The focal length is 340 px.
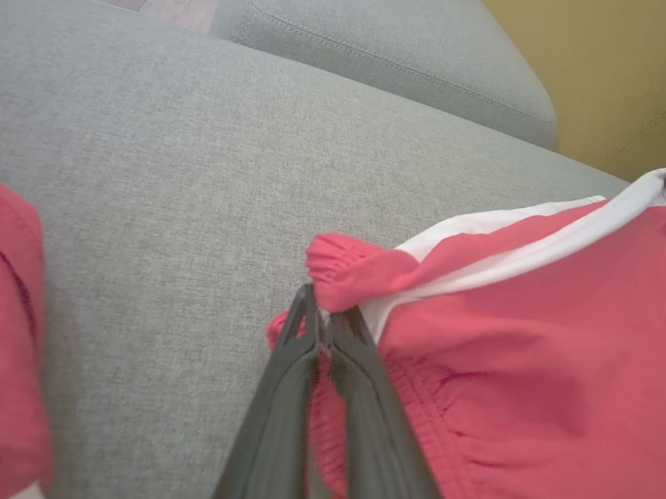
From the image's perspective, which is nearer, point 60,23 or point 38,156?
point 38,156

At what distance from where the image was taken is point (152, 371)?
10.8cm

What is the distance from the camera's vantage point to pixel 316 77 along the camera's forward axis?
0.272 metres

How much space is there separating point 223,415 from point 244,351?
0.074 feet

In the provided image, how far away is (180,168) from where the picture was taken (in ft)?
0.529

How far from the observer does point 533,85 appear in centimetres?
57.7

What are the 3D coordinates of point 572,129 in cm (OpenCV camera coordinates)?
(41.9, -21.0, 60.0)

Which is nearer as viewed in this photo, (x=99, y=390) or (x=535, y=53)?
(x=99, y=390)

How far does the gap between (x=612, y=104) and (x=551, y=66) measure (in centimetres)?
16.6

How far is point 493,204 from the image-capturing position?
0.234 m

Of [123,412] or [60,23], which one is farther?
[60,23]

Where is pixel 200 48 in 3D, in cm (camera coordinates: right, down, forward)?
(-9.4, -14.4, 24.2)

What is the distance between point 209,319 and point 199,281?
1.6cm

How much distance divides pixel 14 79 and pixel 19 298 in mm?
156

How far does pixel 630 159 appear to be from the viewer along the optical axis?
0.546m

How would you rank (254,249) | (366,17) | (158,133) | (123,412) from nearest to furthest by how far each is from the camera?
(123,412) < (254,249) < (158,133) < (366,17)

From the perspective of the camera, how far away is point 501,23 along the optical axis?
2.669 ft

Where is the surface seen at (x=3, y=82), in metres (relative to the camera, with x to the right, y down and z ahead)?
(-0.165, -0.084, 0.161)

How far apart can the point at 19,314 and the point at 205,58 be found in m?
0.217

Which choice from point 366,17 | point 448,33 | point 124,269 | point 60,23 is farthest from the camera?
point 448,33

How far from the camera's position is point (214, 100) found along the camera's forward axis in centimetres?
20.4

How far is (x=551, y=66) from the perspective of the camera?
662mm

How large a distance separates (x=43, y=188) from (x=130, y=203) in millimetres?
34
